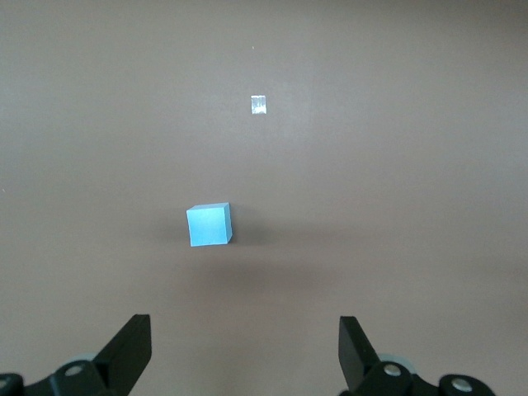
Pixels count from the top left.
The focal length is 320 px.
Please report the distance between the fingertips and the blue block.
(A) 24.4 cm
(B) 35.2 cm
B

